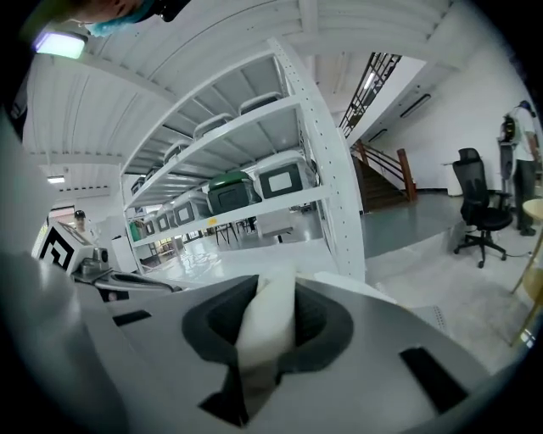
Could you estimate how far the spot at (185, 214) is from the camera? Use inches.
33.0 in
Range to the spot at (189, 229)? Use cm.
67.0 cm
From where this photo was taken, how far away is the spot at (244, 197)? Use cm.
74.4 cm
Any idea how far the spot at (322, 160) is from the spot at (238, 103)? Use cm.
90.0 cm
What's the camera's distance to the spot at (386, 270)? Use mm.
969 mm
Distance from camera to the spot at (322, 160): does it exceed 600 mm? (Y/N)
N
